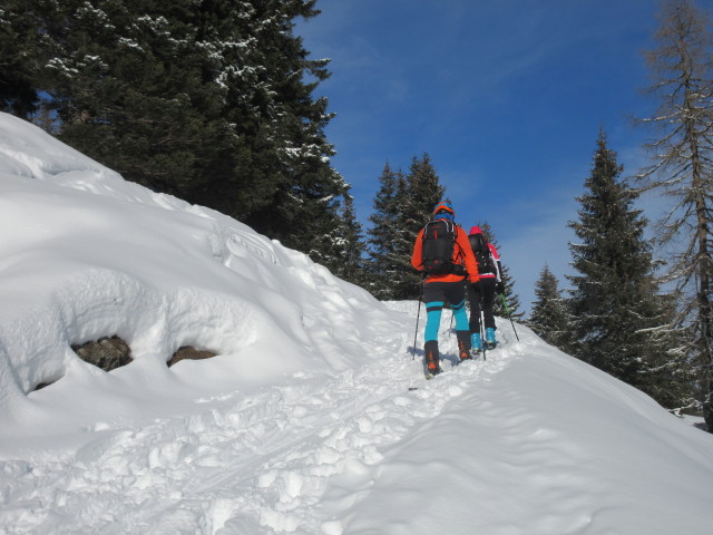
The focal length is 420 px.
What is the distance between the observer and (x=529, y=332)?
11375 mm

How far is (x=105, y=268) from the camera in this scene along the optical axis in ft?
15.0

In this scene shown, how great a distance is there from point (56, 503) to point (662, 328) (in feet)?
44.6

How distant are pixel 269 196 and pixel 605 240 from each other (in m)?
15.2

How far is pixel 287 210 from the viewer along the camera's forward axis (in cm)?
1702

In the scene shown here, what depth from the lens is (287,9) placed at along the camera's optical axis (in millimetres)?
16328

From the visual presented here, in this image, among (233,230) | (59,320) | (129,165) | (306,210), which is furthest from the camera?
(306,210)

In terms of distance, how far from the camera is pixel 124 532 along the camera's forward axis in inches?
91.0

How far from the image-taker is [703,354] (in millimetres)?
11023

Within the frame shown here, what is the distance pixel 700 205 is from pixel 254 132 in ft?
45.9

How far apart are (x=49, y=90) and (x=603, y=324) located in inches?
856

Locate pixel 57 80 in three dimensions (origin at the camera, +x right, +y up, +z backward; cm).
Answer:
(-739, 461, -1038)

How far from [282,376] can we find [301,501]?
10.2 feet

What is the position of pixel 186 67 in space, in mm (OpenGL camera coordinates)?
(-5199, 6119, -12859)

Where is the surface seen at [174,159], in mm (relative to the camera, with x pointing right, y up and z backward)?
(-5184, 3060, -11961)

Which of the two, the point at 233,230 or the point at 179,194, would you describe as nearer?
the point at 233,230

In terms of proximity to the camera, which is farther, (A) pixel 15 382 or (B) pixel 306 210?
(B) pixel 306 210

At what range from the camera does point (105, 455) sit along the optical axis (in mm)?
3072

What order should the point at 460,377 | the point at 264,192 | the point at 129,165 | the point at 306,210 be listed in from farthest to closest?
the point at 306,210 → the point at 264,192 → the point at 129,165 → the point at 460,377

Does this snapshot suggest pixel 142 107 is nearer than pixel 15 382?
No

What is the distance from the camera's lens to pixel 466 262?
623 cm

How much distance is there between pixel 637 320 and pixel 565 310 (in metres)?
3.99

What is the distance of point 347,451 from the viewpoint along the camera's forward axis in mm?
3104
